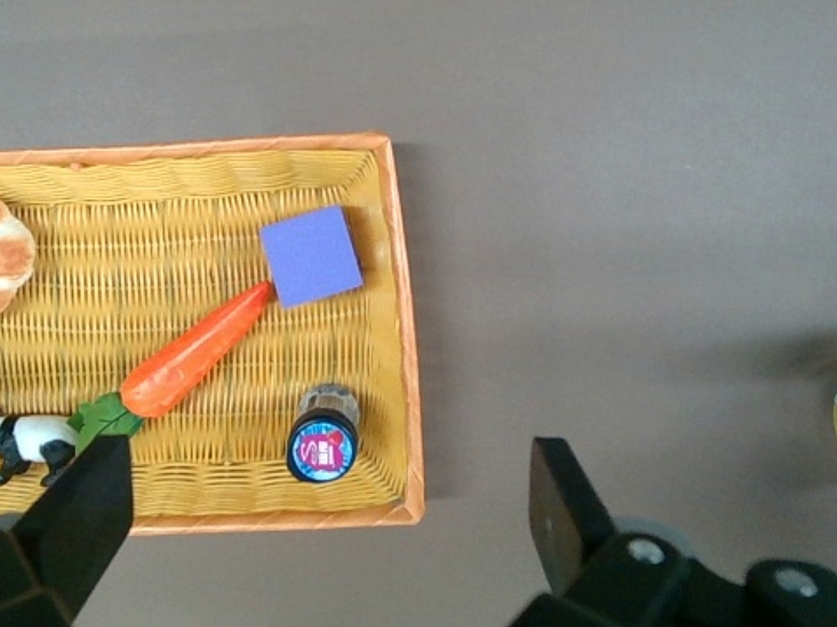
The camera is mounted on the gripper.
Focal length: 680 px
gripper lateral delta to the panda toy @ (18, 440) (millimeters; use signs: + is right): -260
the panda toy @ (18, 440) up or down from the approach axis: down
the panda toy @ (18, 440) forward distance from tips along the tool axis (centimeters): 33.6
